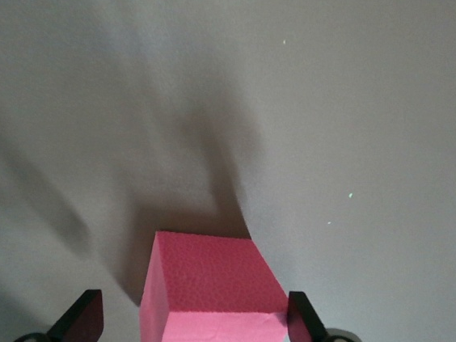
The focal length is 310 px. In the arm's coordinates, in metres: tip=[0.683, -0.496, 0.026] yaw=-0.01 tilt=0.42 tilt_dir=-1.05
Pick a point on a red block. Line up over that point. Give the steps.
Red block: at (214, 304)
Going straight down, the gripper lands at: (194, 308)
Offset right in the image ≈ 0.006 m
Offset up in the image ≈ 0.024 m
Image right, in the arm's axes = (cos(yaw), sin(yaw)) = (cos(-0.01), sin(-0.01)) = (1.000, -0.010)
Image up, in the arm's axes = (-sin(yaw), cos(yaw)) = (0.010, 1.000)
Move = offset right · image right + offset up · image up = 0.006 · (1.000, -0.010) + 0.024 · (0.010, 1.000) = (0.006, 0.024) m
Target = tip + move = (0.683, -0.496) + (0.006, 0.024) = (0.689, -0.472) m
Length of the move = √(0.006² + 0.024²) = 0.025 m
Lined up already (within 0.02 m)? 0.025 ≥ 0.02, so no
